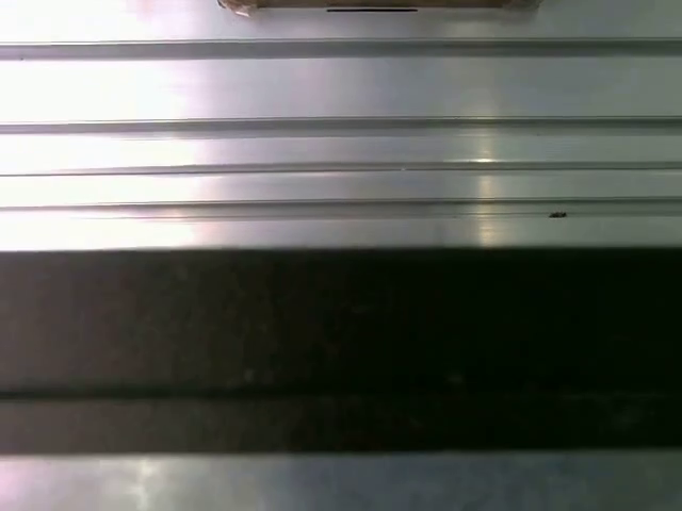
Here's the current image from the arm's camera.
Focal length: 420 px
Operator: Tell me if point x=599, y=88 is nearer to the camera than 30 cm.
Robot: yes
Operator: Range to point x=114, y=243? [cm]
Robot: Estimated at 20.5 cm.
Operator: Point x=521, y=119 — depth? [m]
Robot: The camera is 0.204 m from point x=521, y=119.
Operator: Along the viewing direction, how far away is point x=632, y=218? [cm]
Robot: Looks like 20.5 cm.
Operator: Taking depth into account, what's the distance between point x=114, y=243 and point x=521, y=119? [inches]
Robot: My estimate is 8.2 in.
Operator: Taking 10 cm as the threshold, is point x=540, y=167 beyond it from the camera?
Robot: yes
